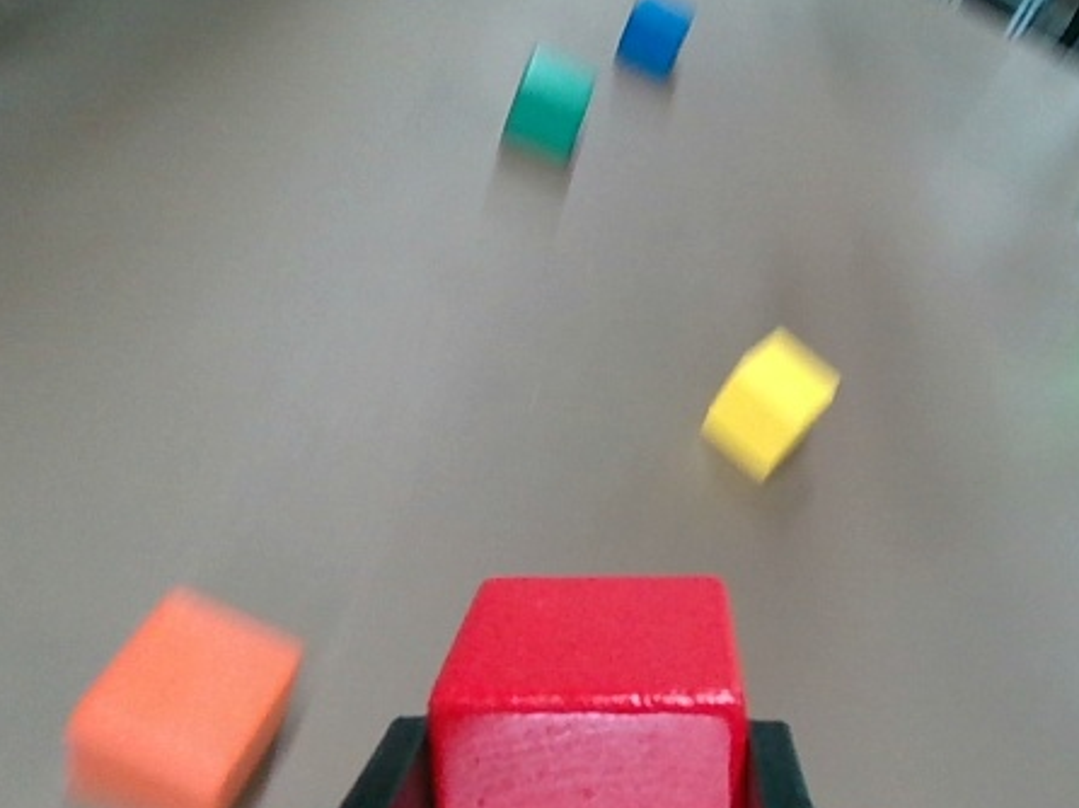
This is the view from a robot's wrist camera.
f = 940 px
How long is the green cube located at (550, 102) (centimetres)? Number only.
7.3
What's the distance from my viewpoint to the green cube located at (550, 102) (centimetres)? Number only.
65.8
Not the length, the width: how wide is the green cube located at (550, 102) (centimetres)? Number only.
4.9
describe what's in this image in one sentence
A gripper holds a red block above a plain grey surface with orange, yellow, green and blue blocks scattered on it.
What's the depth to the red block located at (591, 768) (centimetres)? Number only.
14.3
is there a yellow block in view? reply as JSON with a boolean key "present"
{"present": true}
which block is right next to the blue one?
The green block is next to the blue one.
